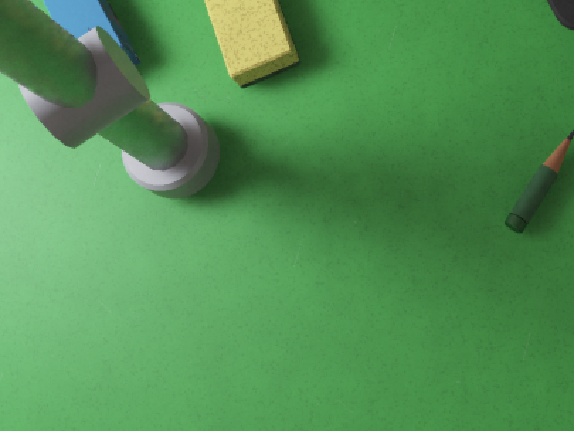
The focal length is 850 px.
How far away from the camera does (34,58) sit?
22.27 inches

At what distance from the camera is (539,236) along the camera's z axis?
2.266 ft

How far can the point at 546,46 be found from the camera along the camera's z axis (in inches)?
28.73

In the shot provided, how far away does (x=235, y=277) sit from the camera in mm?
763

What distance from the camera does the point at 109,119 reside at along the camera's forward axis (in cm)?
65.1

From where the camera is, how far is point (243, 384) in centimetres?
73.6

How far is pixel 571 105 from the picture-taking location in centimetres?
71.0
